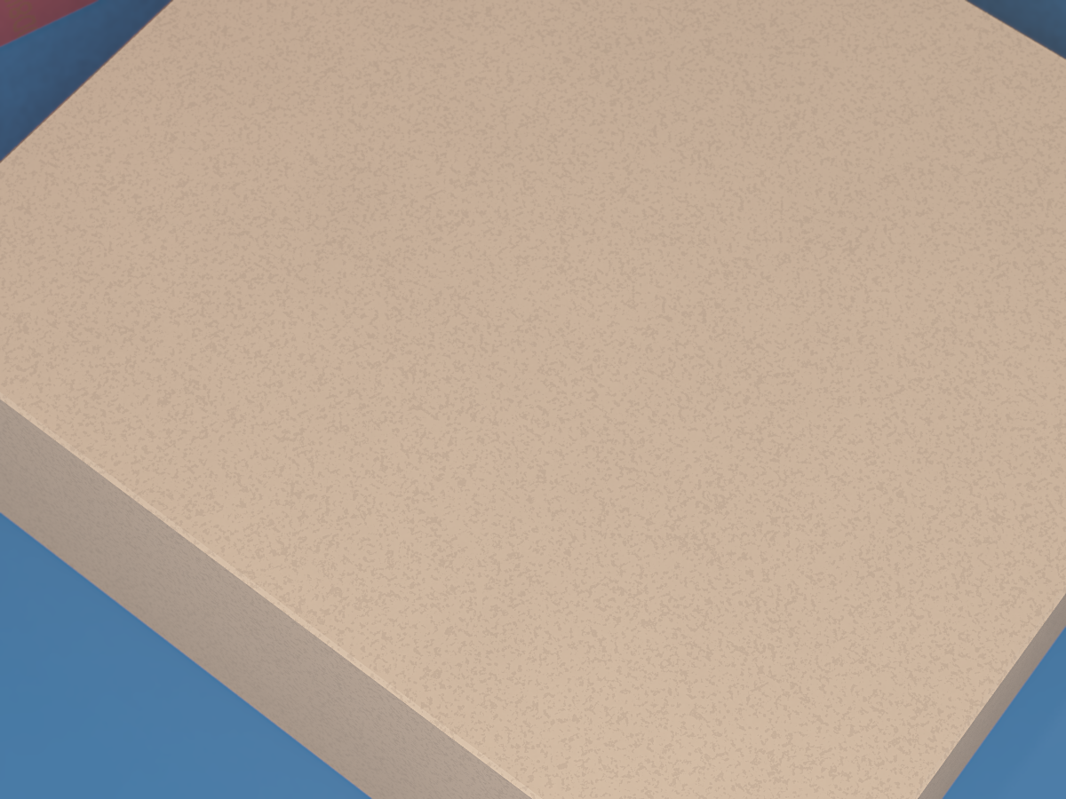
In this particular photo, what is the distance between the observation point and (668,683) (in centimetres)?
37.7

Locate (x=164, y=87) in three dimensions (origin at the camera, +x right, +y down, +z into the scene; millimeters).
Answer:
(-70, -59, 432)

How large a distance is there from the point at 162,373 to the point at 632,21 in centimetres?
11.5

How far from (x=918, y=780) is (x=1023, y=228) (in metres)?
0.11

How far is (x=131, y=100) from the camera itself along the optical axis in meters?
0.43

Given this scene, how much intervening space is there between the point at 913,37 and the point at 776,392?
0.273ft

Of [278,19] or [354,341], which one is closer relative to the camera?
[354,341]

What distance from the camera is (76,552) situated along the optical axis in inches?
17.85

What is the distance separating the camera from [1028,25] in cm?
53.4

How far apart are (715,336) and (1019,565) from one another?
0.219 feet

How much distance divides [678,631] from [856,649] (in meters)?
0.03

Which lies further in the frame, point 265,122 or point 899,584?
point 265,122

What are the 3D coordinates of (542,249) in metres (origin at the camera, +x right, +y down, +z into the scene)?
(0.002, -0.027, 0.416)

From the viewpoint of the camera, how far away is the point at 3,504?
1.526 feet

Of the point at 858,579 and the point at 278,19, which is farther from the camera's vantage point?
the point at 278,19

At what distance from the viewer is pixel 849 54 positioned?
17.21 inches

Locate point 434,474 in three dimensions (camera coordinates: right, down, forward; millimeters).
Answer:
(-17, 13, 395)

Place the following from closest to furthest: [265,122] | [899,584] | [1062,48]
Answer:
[899,584], [265,122], [1062,48]

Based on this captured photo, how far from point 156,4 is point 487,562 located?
0.21 metres

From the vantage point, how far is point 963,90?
434 millimetres

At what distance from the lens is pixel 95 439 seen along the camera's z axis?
39.7 centimetres

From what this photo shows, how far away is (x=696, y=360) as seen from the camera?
1.331 feet

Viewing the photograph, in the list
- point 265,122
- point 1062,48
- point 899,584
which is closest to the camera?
point 899,584
